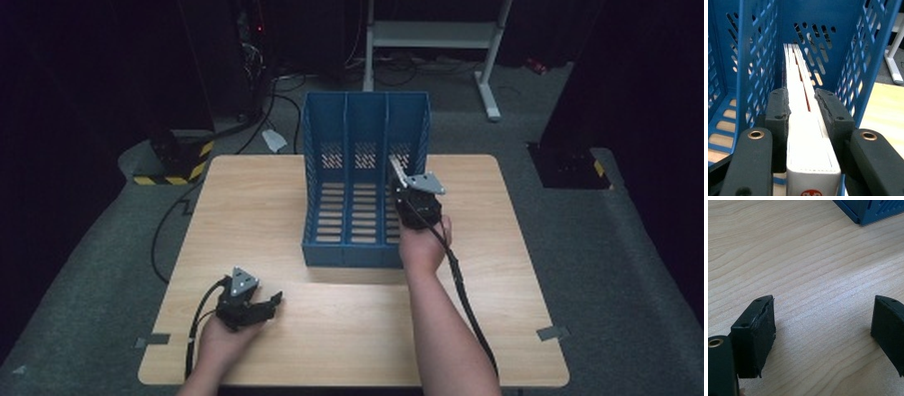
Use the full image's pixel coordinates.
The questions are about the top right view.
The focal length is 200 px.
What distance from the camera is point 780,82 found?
10.89 inches

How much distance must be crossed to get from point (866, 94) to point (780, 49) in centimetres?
14.8

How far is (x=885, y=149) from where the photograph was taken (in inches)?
2.70

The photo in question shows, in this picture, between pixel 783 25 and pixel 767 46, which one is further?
pixel 783 25

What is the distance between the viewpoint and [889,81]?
4.942ft

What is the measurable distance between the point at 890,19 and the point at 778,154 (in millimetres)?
89

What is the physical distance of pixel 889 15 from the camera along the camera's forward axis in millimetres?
109

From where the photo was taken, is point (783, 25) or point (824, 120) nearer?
point (824, 120)

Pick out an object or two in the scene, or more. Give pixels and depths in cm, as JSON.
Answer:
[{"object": "thin white book", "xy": [806, 126], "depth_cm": 8.8}]

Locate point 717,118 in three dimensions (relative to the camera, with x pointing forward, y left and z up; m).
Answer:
(0.269, 0.128, -0.029)

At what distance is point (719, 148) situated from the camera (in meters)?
0.24

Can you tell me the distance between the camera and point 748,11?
11.7cm

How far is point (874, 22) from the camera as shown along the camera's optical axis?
0.14 metres

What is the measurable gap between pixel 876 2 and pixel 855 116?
8.1cm

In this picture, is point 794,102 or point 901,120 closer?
point 794,102

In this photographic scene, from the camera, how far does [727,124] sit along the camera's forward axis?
0.879 feet

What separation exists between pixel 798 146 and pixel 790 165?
10 mm

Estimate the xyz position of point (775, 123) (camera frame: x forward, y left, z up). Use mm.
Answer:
(78, 12, -10)
